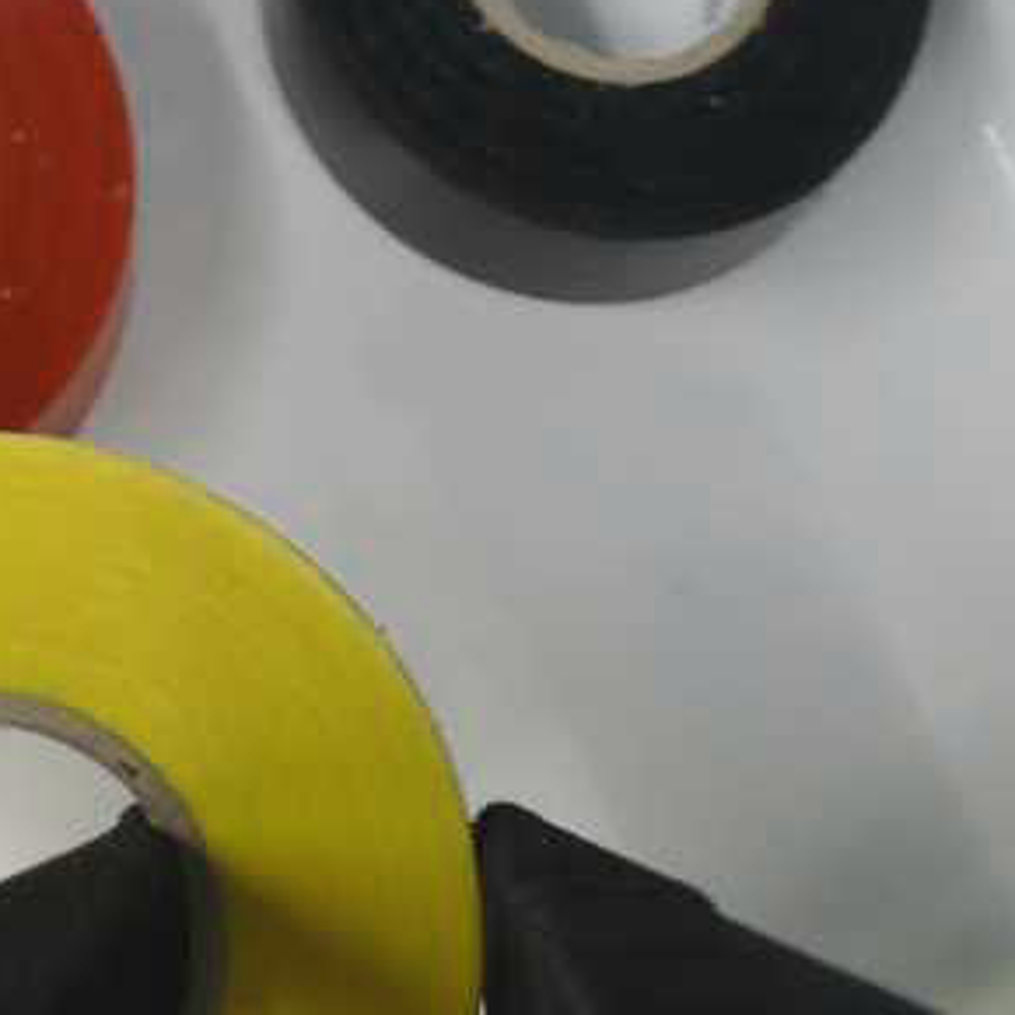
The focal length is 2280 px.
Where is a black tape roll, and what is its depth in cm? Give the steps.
Pixel: (596, 176)
Edges: (299, 112), (883, 112)
Size in the image = 883 − 299 = 584 px
Actual size ≈ 6.1 cm
Distance from the camera = focal length × actual size ÷ size in the image = 2280 × 6.1 ÷ 584 = 23.8 cm
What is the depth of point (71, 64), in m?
0.225
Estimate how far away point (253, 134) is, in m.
0.246
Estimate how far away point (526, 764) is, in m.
0.241
